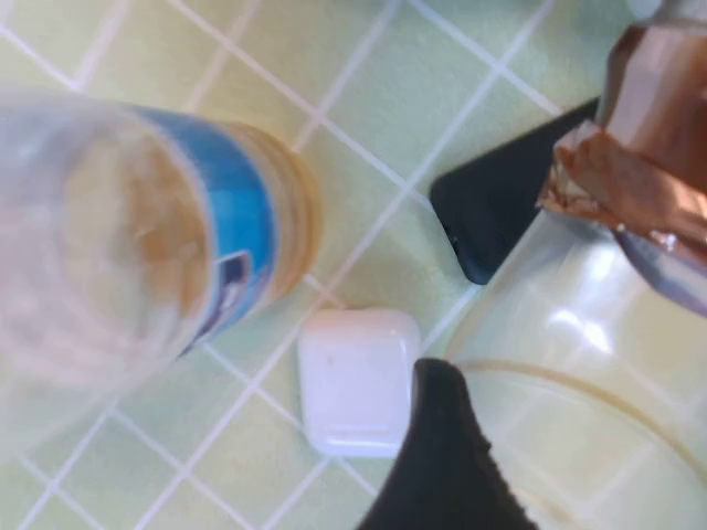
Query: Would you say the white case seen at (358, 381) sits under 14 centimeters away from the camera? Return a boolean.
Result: false
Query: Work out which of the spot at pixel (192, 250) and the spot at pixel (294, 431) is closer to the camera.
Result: spot at pixel (192, 250)
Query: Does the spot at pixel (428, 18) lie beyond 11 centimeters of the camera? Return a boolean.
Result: true
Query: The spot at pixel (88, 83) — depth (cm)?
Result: 25.2
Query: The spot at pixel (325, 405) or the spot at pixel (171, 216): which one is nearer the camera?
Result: spot at pixel (171, 216)
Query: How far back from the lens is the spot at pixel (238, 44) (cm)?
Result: 23.5
